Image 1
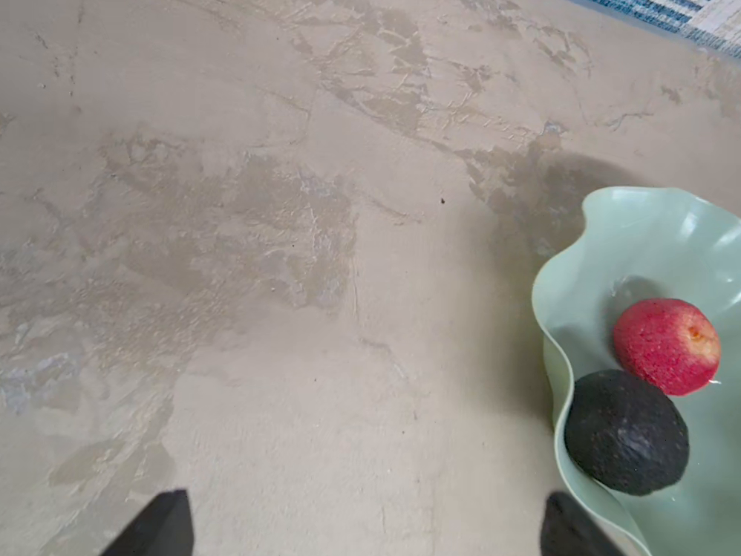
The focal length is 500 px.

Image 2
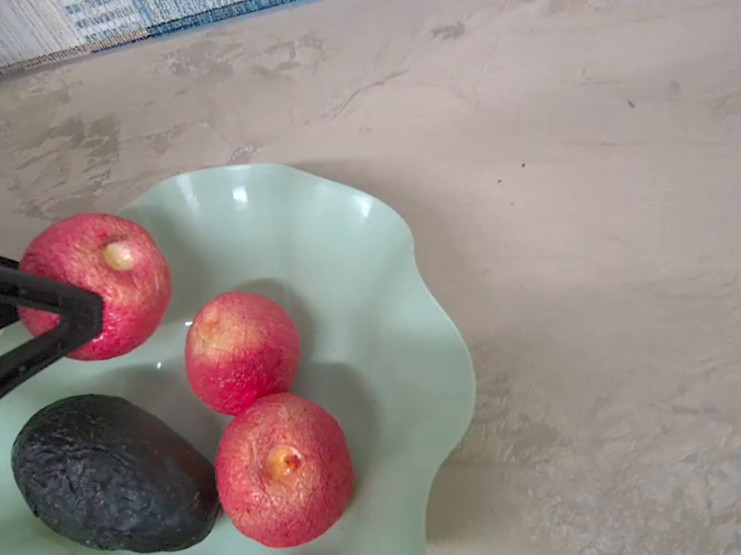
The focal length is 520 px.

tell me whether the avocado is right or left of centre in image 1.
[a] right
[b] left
a
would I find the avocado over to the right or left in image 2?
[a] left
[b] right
a
